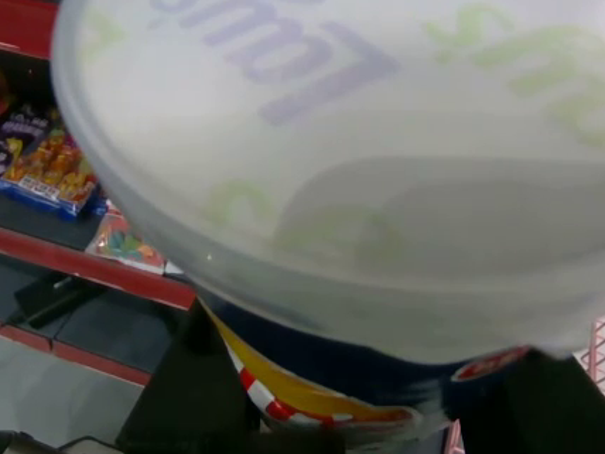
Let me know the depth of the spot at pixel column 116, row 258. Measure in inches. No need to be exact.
27 in
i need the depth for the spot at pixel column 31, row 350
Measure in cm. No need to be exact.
109 cm
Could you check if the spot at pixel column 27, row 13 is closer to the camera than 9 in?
no
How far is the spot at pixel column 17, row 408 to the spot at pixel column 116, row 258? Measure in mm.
617 mm
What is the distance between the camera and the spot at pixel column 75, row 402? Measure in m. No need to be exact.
1.04 m
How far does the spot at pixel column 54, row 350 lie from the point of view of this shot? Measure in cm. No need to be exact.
106 cm
